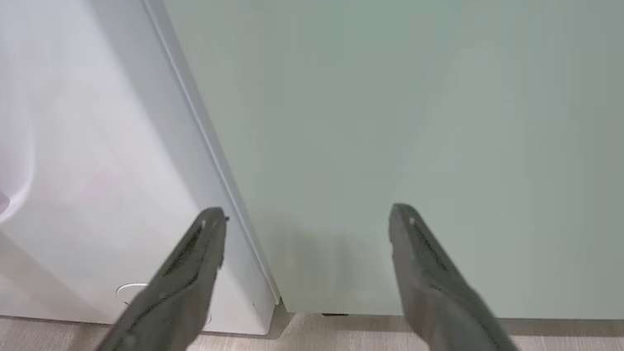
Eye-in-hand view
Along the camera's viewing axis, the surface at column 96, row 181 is 0.315 metres out.
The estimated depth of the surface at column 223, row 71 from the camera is 0.233 metres.
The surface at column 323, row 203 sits 0.309 metres from the camera.
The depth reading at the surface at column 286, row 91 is 0.239 metres.
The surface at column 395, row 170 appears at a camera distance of 0.277 metres.
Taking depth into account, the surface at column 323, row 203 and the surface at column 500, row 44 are 0.163 metres apart.
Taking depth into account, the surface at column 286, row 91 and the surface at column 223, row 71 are 0.039 metres apart.
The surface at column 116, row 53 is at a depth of 0.229 metres.
